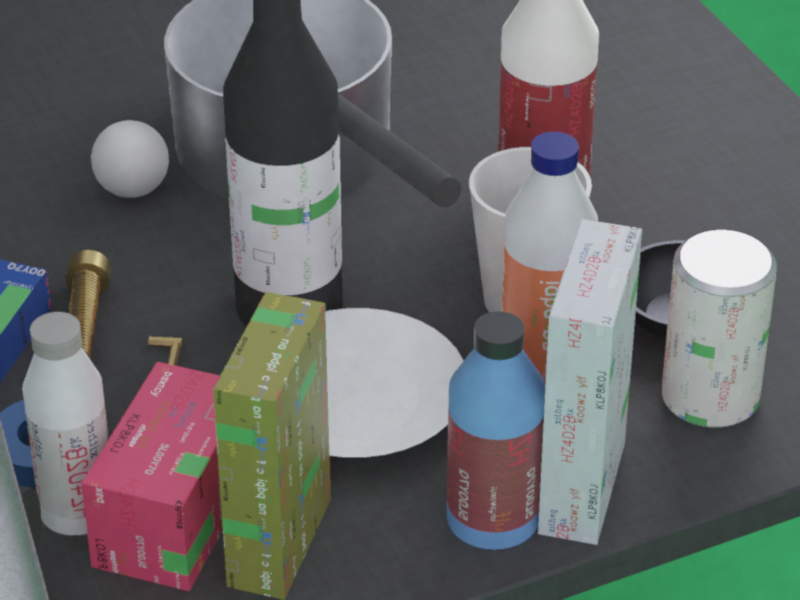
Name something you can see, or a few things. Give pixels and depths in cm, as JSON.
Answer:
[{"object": "can", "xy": [718, 328], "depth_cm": 151.4}, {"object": "bottle", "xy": [495, 438], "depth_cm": 142.8}]

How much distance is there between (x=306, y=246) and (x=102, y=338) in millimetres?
165

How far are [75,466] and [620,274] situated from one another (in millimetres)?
357

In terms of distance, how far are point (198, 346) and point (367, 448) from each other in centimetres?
16.9

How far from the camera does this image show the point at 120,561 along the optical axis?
4.804 feet

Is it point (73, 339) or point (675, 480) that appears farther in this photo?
point (675, 480)

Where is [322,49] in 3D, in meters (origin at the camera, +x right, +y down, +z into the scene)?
(-0.061, -0.198, 1.861)

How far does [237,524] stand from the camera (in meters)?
1.424

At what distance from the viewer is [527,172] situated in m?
1.651

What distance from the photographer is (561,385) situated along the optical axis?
1.414 meters

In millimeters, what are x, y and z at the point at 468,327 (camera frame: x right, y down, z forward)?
(48, 19, 1655)

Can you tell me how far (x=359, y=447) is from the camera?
154.2cm

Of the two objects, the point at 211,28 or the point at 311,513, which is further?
the point at 211,28

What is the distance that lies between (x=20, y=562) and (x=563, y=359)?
1.901 ft

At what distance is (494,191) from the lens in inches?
64.93

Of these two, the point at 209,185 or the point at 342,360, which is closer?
the point at 342,360

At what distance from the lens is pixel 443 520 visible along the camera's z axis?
1509mm

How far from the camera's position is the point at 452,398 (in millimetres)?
1433
